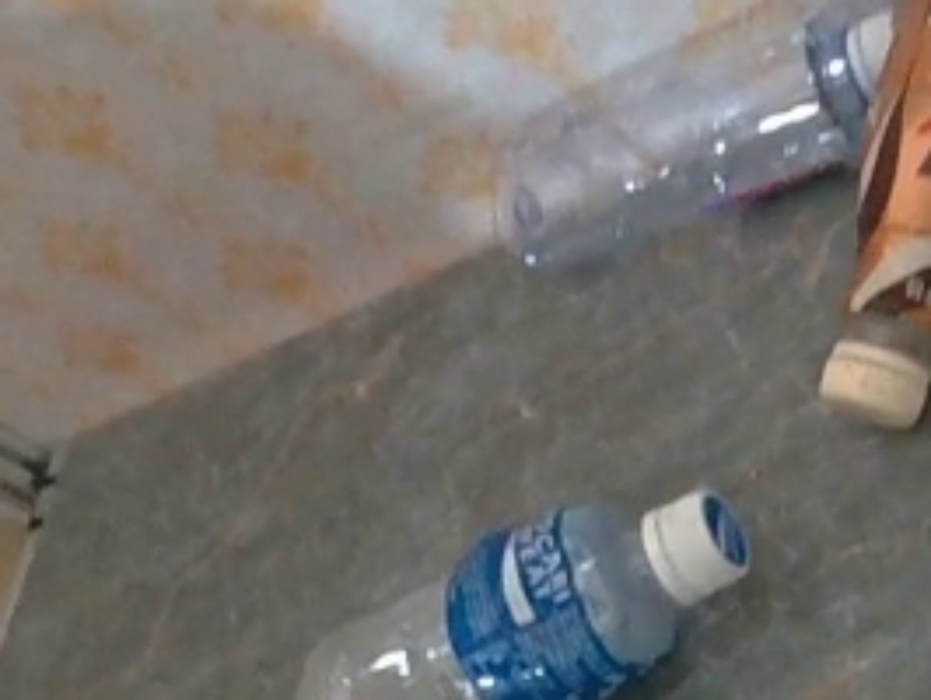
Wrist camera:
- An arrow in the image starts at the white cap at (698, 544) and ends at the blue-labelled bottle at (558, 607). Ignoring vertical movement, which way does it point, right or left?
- left
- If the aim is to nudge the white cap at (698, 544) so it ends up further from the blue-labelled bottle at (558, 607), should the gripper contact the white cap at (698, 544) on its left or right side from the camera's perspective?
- left
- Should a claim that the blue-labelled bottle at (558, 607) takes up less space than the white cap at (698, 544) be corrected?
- yes
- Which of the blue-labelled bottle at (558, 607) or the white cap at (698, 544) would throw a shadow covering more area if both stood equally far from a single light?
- the blue-labelled bottle
